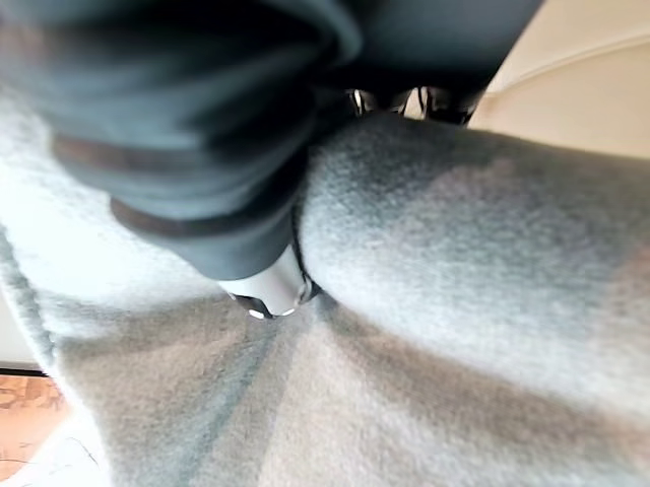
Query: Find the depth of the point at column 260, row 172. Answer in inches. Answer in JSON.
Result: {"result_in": 2.4}
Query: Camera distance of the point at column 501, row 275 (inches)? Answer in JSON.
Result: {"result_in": 2.6}
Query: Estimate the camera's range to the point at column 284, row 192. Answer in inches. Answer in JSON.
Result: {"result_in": 2.8}
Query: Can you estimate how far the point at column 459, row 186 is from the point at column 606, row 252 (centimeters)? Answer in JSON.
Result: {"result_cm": 2.9}
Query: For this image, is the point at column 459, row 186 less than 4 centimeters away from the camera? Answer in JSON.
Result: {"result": false}
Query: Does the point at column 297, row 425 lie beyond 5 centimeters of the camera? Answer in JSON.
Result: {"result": true}
